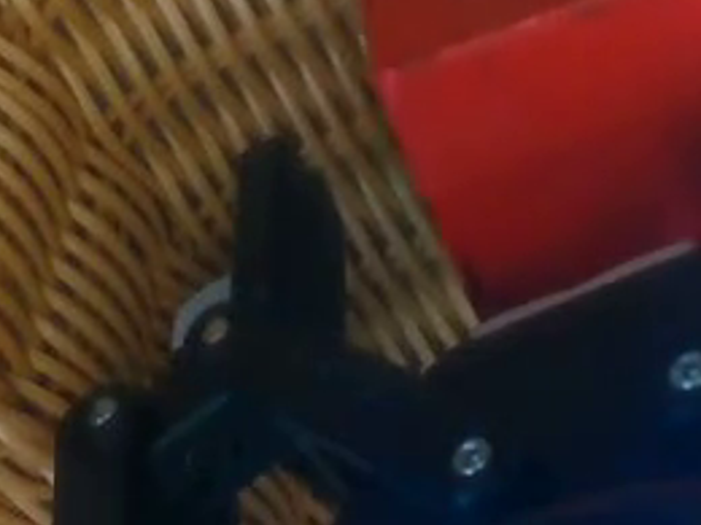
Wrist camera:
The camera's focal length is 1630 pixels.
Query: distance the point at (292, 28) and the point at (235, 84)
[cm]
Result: 1.5
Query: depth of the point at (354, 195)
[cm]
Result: 29.3
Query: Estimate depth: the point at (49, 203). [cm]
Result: 27.1
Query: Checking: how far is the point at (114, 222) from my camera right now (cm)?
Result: 28.4
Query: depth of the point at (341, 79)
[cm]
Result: 28.0
